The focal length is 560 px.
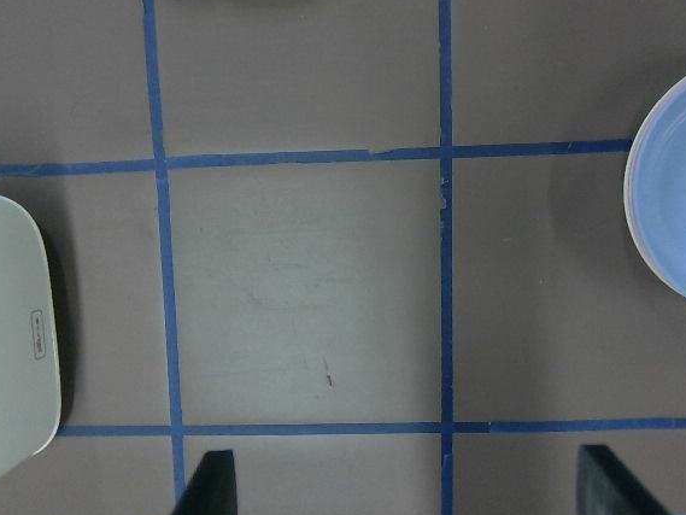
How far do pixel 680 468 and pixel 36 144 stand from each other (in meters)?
0.63

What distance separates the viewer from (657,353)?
1.544 feet

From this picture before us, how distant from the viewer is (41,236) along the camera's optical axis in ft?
1.58

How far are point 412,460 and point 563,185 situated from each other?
0.896 feet

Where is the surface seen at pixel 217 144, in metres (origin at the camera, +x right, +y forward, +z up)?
(-0.106, 0.474, 0.096)

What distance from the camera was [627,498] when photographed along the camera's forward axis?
0.12 m

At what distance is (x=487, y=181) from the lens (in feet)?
1.52

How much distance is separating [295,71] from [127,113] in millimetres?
147

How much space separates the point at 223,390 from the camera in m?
0.50

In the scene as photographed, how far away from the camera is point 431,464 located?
1.633ft

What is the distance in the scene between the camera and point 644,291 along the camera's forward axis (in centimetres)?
46.5

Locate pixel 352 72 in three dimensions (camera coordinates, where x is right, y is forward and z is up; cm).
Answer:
(0.8, 45.8, 15.2)

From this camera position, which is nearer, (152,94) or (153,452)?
(152,94)

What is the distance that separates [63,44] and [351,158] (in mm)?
259

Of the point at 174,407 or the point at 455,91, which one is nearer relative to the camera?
the point at 455,91

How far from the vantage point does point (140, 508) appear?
523mm

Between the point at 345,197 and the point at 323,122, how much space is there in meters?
0.06

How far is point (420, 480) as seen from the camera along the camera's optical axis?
50.0 cm

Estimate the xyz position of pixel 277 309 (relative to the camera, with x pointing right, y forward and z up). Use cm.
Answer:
(-5.7, 48.8, -4.5)

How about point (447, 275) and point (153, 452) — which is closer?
point (447, 275)

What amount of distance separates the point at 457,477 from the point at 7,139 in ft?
1.61
